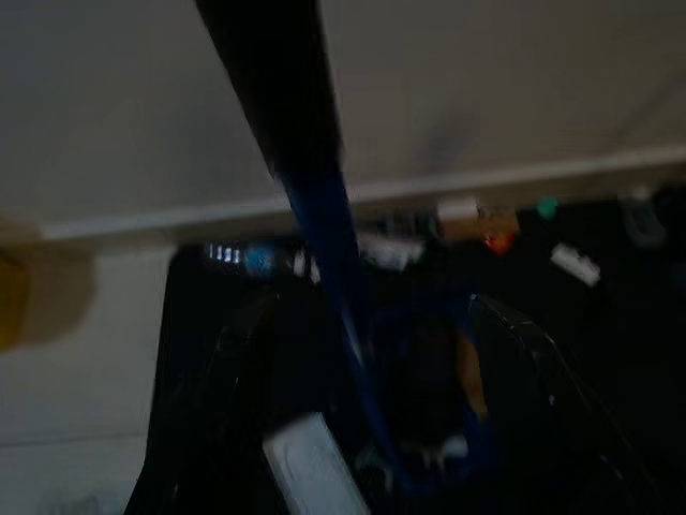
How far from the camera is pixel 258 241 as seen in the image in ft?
2.561

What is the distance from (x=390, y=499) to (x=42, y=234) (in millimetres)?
719

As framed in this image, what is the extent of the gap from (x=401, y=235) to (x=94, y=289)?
56.9 cm

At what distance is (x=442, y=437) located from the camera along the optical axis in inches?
23.90

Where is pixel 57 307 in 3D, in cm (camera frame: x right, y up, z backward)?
(-53.5, -9.1, -79.3)

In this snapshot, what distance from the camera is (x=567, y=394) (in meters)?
0.072

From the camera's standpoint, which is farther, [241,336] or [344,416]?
[344,416]

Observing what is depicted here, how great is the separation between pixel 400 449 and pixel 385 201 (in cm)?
38.2

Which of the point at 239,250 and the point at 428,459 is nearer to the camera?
the point at 428,459

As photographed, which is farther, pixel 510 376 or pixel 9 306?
pixel 9 306

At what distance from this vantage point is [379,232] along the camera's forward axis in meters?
0.759

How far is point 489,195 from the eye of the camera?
735 mm

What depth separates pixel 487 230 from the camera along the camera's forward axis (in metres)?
0.740

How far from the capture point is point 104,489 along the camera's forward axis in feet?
2.143

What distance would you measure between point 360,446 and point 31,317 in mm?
643

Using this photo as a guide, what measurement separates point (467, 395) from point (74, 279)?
72.9 centimetres

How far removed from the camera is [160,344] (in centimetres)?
72.8

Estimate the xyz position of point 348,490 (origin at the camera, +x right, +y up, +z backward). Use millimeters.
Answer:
(0, -323, -601)

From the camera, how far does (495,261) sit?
2.382 feet

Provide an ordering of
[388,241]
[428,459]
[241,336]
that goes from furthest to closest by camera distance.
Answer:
1. [388,241]
2. [428,459]
3. [241,336]

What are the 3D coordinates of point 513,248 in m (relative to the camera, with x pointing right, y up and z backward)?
(0.278, 0.016, -0.733)

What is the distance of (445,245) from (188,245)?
0.463 m

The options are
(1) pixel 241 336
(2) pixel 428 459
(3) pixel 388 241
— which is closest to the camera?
(1) pixel 241 336
